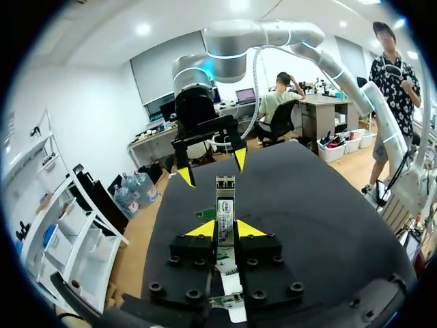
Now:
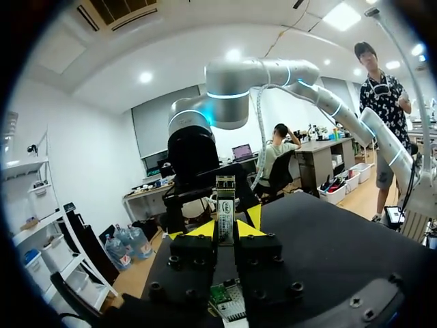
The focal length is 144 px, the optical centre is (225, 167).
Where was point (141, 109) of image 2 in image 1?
[141, 58]
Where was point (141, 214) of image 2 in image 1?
[145, 158]
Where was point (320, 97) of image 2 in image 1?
[323, 59]
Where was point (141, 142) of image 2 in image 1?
[143, 90]
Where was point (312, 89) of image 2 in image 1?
[315, 51]
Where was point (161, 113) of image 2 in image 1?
[162, 60]
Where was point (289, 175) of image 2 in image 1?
[290, 123]
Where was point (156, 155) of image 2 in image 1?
[158, 100]
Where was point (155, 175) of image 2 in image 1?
[158, 120]
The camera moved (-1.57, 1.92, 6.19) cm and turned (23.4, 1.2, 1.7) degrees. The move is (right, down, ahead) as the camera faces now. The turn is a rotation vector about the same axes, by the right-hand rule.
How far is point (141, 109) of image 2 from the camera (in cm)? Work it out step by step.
Same point in image 1: (141, 58)
Lens distortion: too large to triangulate
Depth ≈ 286.4 cm
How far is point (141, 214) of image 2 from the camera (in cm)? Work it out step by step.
Same point in image 1: (145, 158)
Lens distortion: too large to triangulate
Depth ≈ 264.3 cm
